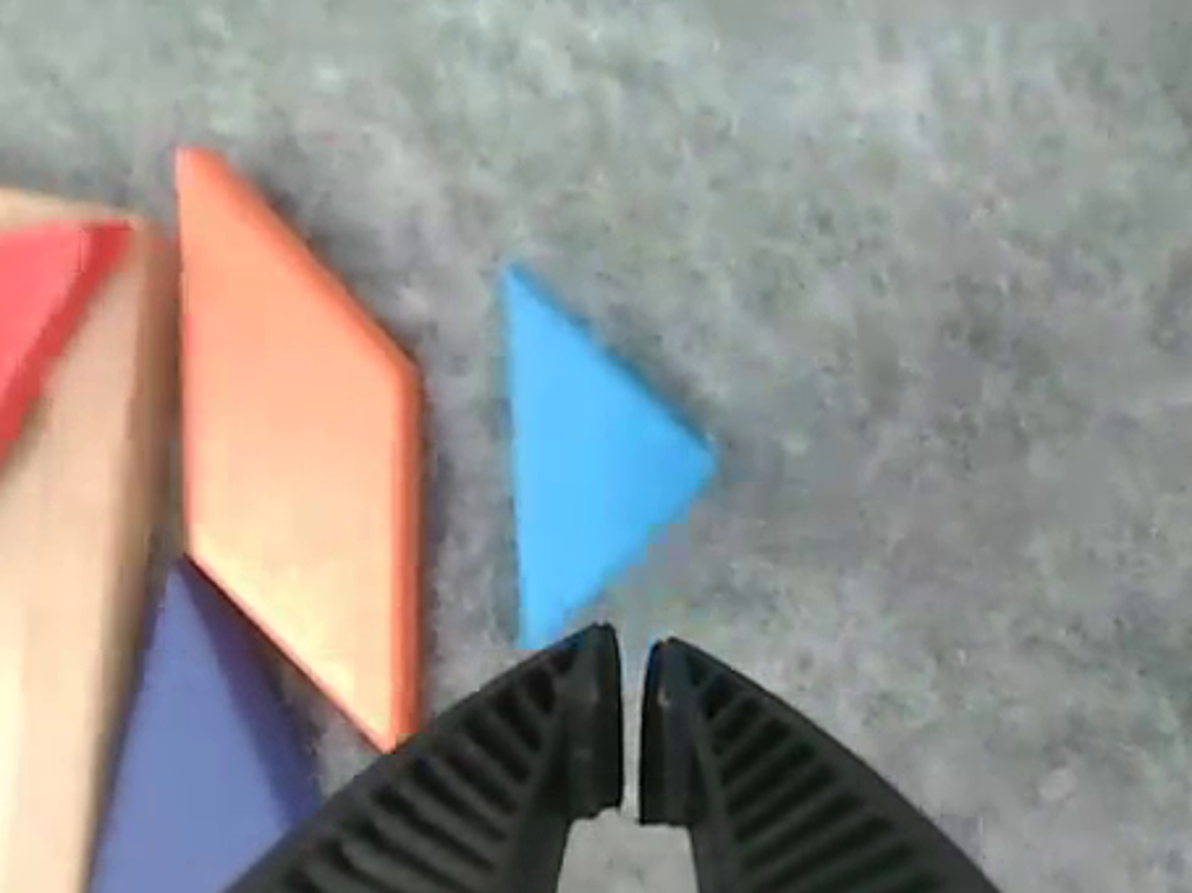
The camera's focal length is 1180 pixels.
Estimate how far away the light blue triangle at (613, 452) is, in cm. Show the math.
True size ~ 2.3 cm
Edge pixels: (511, 458), (709, 447)
Apparent size = sqrt((709 - 511)**2 + (458 - 447)**2) = 198 px
Depth = focal length * true size / apparent size = 1180 * 2.3 / 198 = 13.7 cm
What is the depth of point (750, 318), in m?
0.144
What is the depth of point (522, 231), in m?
0.142
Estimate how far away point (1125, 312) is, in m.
0.143
